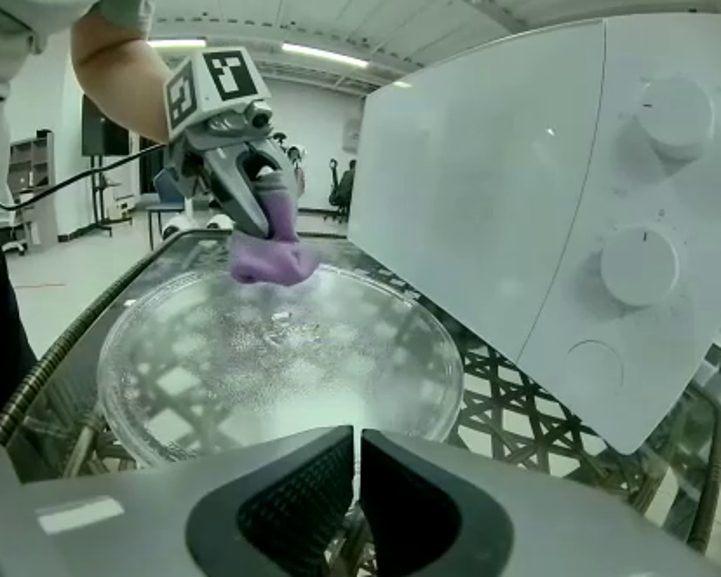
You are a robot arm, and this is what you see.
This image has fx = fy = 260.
By my estimate, the plate near [279, 358] is 7.2 inches from the camera.
By my estimate, the spot at pixel [399, 377] is 7.3 inches from the camera.
By my estimate, the cloth near [269, 260] is 9.6 inches from the camera.
By my estimate, the spot at pixel [249, 272] is 9.6 inches from the camera.
By my estimate, the spot at pixel [305, 407] is 5.9 inches from the camera.
By my estimate, the spot at pixel [166, 325] is 7.1 inches from the camera.
